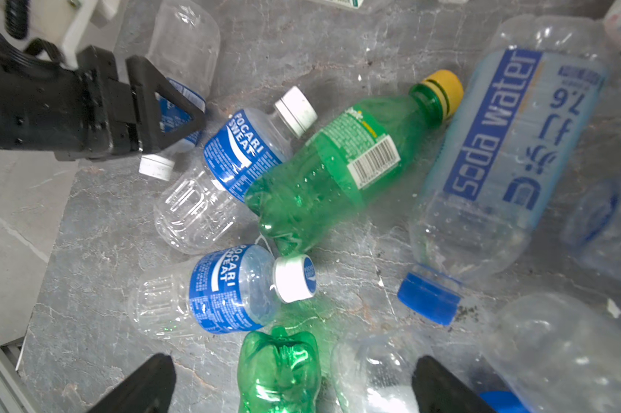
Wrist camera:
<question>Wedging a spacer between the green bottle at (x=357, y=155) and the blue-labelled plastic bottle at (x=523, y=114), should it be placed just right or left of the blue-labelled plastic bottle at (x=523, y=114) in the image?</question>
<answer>left</answer>
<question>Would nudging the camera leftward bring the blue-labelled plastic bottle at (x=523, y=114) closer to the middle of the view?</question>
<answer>no</answer>
